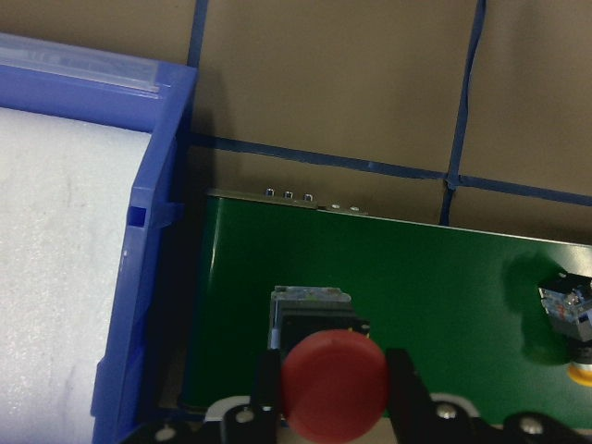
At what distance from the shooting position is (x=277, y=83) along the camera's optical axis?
371 mm

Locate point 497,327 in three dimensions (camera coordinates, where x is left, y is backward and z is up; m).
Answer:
(-0.154, -0.332, -0.081)

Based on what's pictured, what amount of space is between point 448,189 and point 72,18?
35.3cm

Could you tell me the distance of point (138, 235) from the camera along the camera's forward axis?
0.231m

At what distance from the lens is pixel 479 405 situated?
331 mm

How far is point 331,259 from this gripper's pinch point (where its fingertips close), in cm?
15.6

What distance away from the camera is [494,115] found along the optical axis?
0.399m

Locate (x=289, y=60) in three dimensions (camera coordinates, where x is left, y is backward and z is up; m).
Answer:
(0.007, -0.372, 0.141)

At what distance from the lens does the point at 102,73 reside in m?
0.292

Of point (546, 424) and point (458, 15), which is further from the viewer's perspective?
point (458, 15)

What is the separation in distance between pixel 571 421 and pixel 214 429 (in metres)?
0.349

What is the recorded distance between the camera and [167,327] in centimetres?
36.9

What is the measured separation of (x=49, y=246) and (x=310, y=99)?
0.240 metres

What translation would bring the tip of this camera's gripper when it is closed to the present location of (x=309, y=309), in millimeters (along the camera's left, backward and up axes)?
(8, -24, 21)

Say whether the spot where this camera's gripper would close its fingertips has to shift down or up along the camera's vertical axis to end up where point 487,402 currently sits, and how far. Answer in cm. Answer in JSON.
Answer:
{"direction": "down", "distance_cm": 8.1}

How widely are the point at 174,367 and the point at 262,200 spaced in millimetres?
177

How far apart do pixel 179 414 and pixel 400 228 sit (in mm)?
246

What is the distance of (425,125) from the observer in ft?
1.281

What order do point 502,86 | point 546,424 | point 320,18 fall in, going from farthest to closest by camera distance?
point 502,86, point 320,18, point 546,424

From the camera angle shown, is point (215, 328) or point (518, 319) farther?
point (518, 319)

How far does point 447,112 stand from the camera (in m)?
0.392

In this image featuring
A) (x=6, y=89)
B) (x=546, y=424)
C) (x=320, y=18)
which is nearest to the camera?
(x=546, y=424)

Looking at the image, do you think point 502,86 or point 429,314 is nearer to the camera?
point 429,314

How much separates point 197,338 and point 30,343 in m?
0.134

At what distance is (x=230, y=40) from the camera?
0.364 m

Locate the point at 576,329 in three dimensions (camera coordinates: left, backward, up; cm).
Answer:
(-21.3, -32.7, -8.1)

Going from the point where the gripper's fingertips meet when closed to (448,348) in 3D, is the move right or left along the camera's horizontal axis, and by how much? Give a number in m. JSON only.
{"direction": "right", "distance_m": 0.101}
